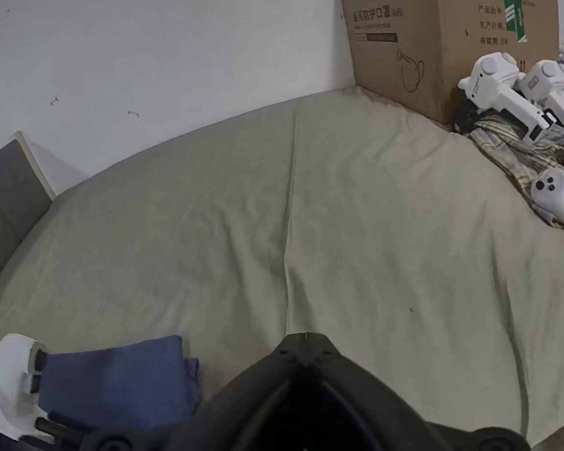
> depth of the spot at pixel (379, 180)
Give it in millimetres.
approx. 442 millimetres
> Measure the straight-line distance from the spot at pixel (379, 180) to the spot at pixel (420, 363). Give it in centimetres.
approx. 31.2 centimetres
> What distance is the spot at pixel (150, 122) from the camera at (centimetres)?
approx. 102.6 centimetres
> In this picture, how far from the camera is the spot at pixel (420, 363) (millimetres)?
approx. 207 millimetres
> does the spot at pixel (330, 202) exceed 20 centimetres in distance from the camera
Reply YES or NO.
YES
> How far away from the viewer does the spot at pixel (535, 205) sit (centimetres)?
approx. 29.2 centimetres
